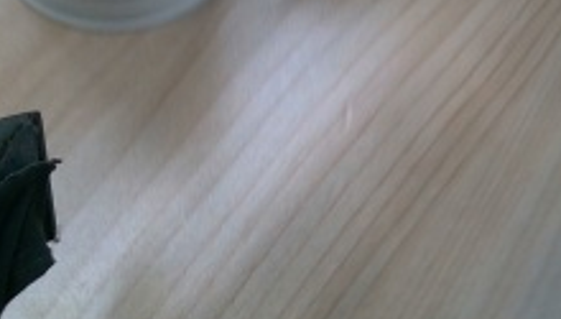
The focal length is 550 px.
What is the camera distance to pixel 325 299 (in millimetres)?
130

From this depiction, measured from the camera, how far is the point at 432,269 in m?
0.135

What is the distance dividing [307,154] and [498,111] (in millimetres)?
54

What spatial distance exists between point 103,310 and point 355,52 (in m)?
0.092

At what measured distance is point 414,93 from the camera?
0.150 m

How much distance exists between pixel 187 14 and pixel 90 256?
7.1 cm

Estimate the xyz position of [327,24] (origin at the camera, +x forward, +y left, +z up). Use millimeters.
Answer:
(156, -13, 39)

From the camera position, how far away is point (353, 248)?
0.135 m

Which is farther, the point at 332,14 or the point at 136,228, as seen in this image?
the point at 332,14

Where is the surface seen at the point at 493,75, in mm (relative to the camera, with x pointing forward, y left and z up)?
(154, -59, 24)

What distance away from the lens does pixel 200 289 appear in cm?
12.9

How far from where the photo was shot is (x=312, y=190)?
139 millimetres

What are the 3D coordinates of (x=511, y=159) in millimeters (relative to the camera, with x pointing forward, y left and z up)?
(146, -60, 0)

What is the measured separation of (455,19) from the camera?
0.159 meters

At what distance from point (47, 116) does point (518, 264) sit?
4.85 inches

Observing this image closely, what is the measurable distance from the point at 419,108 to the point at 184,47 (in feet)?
0.216

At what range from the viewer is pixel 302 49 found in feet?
0.499

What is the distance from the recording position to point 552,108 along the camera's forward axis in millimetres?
152
